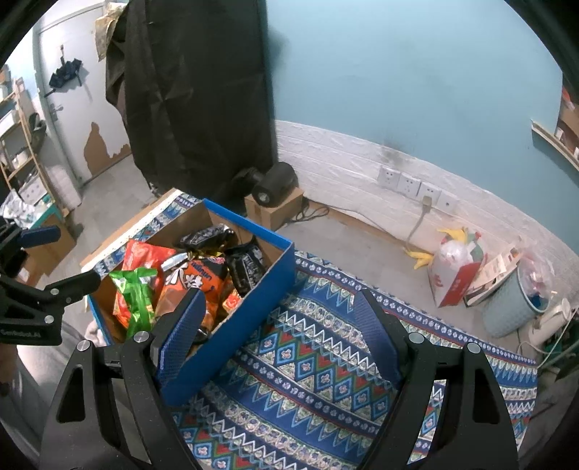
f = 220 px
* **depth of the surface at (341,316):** 345 millimeters
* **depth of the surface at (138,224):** 553 millimeters
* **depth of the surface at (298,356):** 300 millimeters
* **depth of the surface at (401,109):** 579 millimeters
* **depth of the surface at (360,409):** 244 millimeters
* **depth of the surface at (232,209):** 1011 millimeters
